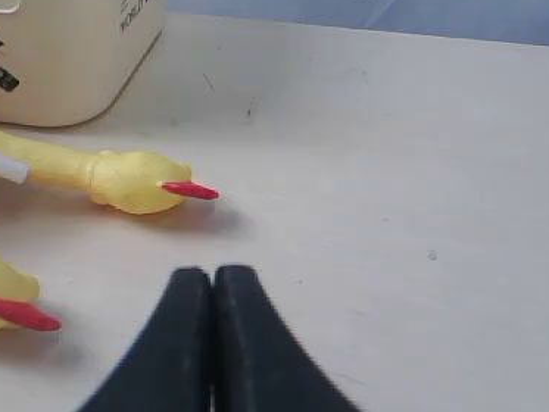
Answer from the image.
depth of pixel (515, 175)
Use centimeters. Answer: 48.6 cm.
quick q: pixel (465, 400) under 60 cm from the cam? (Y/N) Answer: Y.
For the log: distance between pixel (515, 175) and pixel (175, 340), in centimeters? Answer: 42.9 cm.
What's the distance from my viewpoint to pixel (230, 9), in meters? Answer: 0.799 m.
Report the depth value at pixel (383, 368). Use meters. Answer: 0.352 m.
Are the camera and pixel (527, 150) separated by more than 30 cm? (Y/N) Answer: Y.
